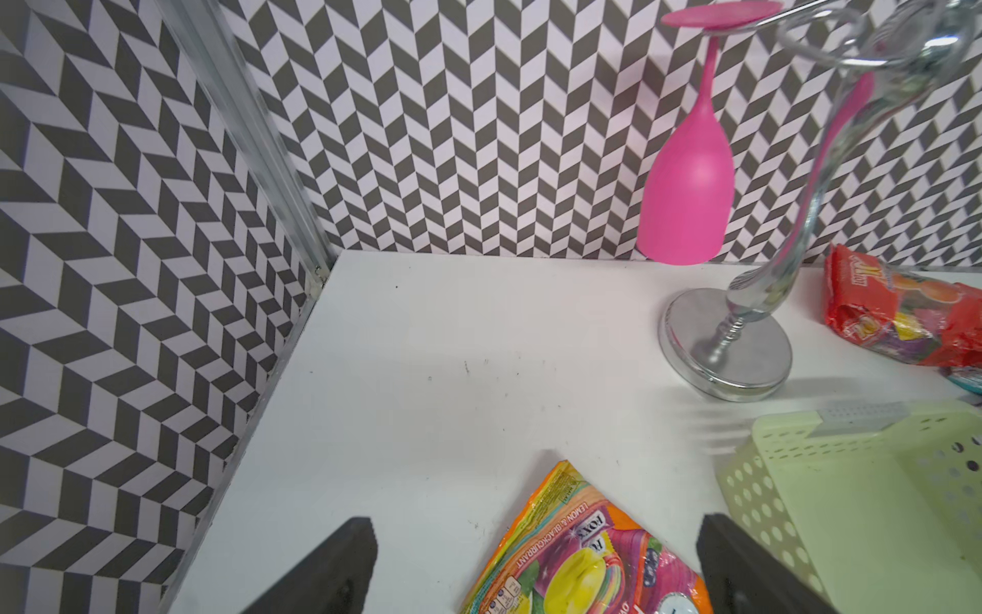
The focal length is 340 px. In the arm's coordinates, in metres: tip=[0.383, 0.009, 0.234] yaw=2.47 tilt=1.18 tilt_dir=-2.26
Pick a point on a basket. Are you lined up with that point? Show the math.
Basket: pixel (854, 489)
Spot straight below the gripper: (509, 601)
Error right in the picture ≈ 0.326 m
Error up in the picture ≈ 0.082 m
Picture right, in the arm's axes = (cos(yaw), sin(yaw)) = (cos(2.47), sin(2.47)) = (-0.783, 0.622)
Picture up, in the arm's axes = (-sin(yaw), cos(yaw)) = (-0.622, -0.783)
Move = error right × picture right + error up × picture up = 0.326 × (-0.783, 0.622) + 0.082 × (-0.622, -0.783) = (-0.306, 0.139) m
Goal = tip + move = (0.383, 0.009) + (-0.306, 0.139) = (0.077, 0.148) m
Distance to move = √((-0.306)² + 0.139²) = 0.336 m
Lined up (within 0.02 m)? 0.336 ≥ 0.02, so no
